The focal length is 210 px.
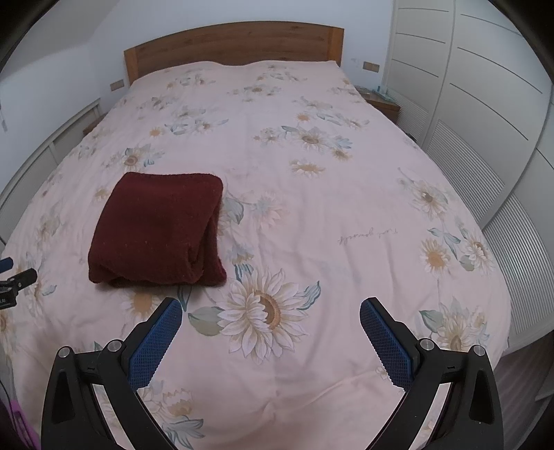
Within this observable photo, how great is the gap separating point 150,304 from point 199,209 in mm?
172

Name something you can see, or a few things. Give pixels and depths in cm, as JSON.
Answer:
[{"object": "garment", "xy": [156, 228], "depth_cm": 29.4}, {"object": "bedside table", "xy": [380, 100], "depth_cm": 132.1}]

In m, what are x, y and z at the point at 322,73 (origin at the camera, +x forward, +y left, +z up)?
(1.087, -0.328, 1.083)

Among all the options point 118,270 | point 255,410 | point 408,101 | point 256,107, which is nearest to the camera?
point 255,410

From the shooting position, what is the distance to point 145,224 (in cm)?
29.7

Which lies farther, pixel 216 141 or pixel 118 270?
pixel 216 141

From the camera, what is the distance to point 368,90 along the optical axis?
4.836ft

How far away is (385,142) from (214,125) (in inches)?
23.04

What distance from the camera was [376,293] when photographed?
11.64 inches

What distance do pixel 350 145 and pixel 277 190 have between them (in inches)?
12.23

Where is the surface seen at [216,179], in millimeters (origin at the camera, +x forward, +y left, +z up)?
(391, 109, 110)

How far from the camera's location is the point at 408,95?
1.172 meters

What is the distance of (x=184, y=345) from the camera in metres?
0.247

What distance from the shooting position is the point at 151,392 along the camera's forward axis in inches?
7.77

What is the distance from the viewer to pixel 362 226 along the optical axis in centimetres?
37.5

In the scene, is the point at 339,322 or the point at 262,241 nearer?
the point at 339,322

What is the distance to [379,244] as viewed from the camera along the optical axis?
1.150 ft

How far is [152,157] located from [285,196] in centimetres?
41.9
